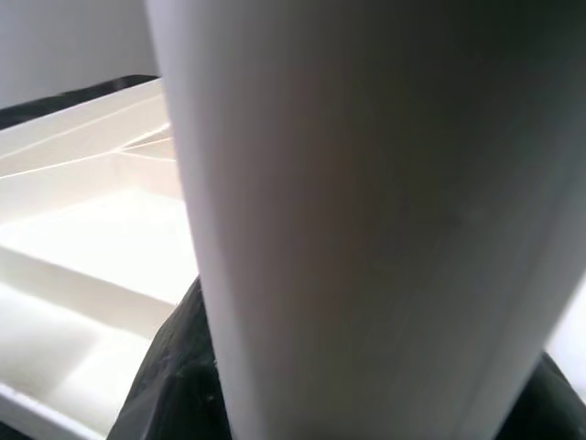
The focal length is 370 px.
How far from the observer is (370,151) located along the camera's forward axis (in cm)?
4.5

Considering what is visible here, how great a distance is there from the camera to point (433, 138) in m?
0.044

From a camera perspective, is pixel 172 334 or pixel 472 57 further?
pixel 172 334

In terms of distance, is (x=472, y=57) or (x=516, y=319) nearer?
(x=472, y=57)

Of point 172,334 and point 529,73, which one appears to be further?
point 172,334

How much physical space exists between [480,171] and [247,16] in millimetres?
34

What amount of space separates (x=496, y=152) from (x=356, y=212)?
19 mm

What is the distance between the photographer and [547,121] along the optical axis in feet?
0.149

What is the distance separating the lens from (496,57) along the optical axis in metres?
0.041

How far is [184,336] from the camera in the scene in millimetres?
64

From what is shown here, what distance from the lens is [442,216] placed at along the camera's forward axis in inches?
1.90

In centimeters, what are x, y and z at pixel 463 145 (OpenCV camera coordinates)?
(2.1, -0.8, 4.5)

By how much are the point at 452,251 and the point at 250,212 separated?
0.093ft

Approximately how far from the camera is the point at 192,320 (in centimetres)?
6.7

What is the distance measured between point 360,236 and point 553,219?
0.029m

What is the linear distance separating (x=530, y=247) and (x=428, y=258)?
17 mm

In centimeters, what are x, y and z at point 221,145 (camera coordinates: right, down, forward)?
(-1.0, -1.0, 5.2)

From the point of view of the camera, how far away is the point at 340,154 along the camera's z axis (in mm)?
46

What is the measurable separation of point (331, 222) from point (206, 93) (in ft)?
0.080

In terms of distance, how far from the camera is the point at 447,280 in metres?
0.052

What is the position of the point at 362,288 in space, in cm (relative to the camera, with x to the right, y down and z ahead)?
(1.0, 1.0, 5.3)
